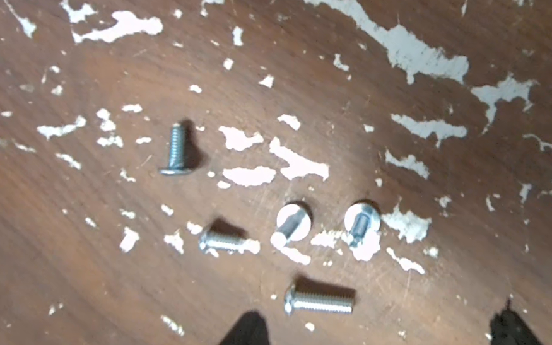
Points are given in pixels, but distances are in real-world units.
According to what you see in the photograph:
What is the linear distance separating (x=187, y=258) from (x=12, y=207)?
0.240ft

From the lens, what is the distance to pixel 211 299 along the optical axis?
174 mm

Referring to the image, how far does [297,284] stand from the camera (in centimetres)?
16.0

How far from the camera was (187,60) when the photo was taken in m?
0.15

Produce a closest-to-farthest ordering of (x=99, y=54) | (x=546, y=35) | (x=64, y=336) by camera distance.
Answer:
(x=546, y=35) < (x=99, y=54) < (x=64, y=336)

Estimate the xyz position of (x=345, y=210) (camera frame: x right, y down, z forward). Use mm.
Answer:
(24, 11, 146)

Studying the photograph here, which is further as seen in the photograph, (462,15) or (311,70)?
(311,70)

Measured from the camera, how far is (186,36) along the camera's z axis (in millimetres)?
151

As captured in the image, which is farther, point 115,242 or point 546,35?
point 115,242

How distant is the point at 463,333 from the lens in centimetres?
14.2

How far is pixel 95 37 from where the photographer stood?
164 mm

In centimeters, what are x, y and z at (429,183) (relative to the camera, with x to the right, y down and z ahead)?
(5.0, 0.3, 13.3)

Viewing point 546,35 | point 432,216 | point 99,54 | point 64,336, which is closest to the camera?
point 546,35

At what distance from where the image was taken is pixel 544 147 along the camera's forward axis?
118 mm

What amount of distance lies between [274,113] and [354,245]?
0.05m

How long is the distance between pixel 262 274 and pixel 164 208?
0.138ft

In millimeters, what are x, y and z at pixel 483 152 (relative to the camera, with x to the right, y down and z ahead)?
(66, -5, 125)

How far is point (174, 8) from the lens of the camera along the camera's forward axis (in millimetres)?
150

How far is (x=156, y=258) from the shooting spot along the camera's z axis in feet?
0.58

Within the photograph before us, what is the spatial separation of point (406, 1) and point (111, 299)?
0.497 ft

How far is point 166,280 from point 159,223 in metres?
0.02

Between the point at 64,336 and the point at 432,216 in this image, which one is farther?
the point at 64,336

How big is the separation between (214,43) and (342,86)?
0.05 meters
